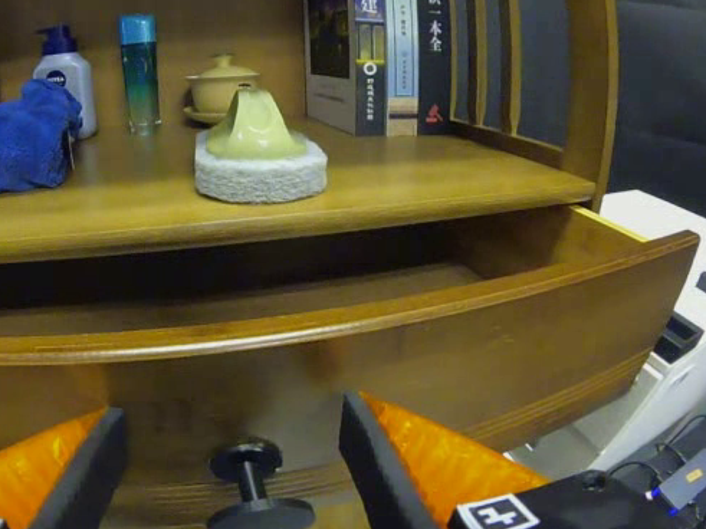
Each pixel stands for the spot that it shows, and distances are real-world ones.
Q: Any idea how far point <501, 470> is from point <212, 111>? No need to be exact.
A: That's roughly 18in.
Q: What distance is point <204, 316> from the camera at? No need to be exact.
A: I'd say 13in.
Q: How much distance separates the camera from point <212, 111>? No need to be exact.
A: Maybe 18in.
